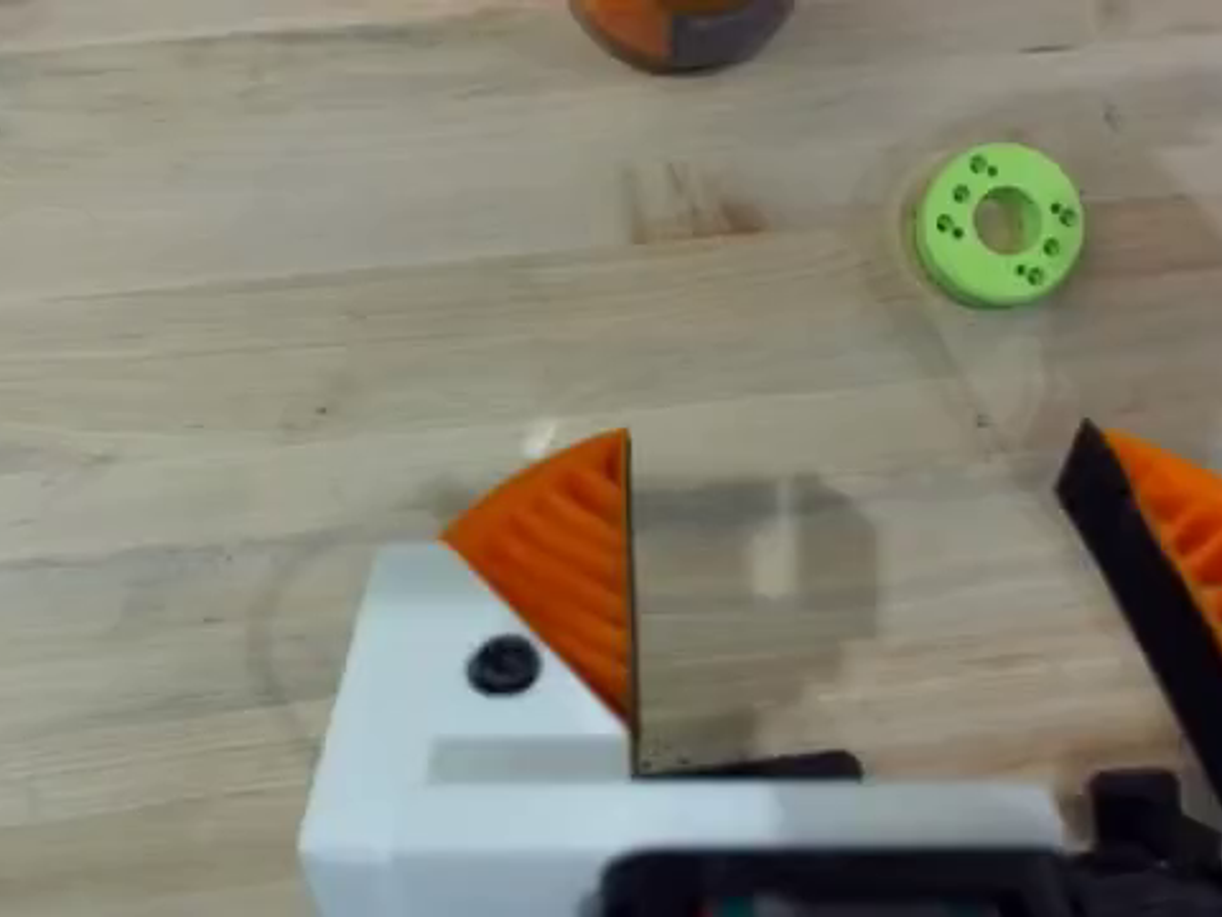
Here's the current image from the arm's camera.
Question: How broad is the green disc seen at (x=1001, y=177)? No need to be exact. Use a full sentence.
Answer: The true width of the green disc seen at (x=1001, y=177) is 9 centimetres.

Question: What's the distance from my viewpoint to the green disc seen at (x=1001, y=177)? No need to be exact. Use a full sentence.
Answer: The camera depth at the green disc seen at (x=1001, y=177) is 51 centimetres.

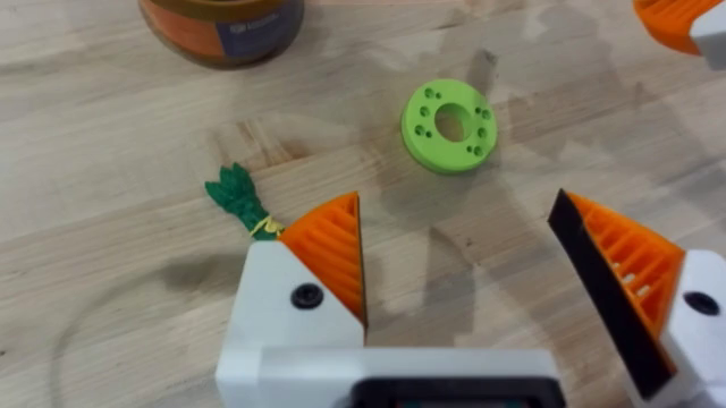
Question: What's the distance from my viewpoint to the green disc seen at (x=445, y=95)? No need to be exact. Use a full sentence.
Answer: The camera depth at the green disc seen at (x=445, y=95) is 38 centimetres.

